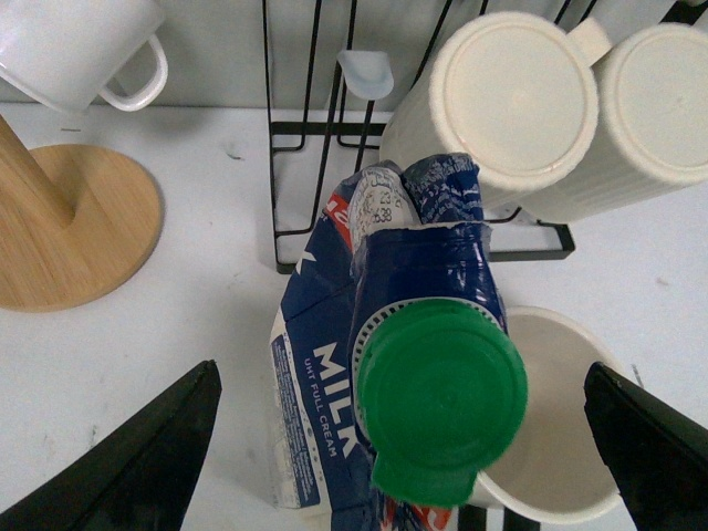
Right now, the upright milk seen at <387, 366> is 0.033 m from the gripper tips.
